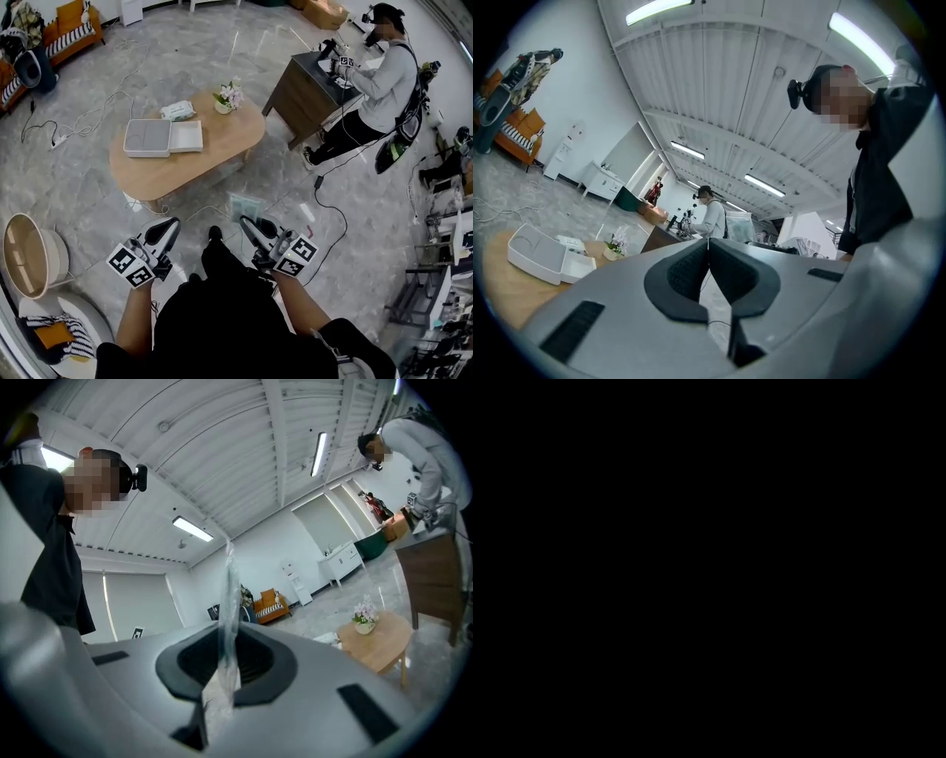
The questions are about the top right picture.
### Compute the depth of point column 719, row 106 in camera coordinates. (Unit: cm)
182.2

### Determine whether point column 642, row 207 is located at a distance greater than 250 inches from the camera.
No

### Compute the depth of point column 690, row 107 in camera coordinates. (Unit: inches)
83.8

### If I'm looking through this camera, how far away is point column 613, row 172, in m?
2.968

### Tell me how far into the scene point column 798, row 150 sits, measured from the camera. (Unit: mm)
1740

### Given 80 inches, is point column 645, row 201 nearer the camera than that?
No

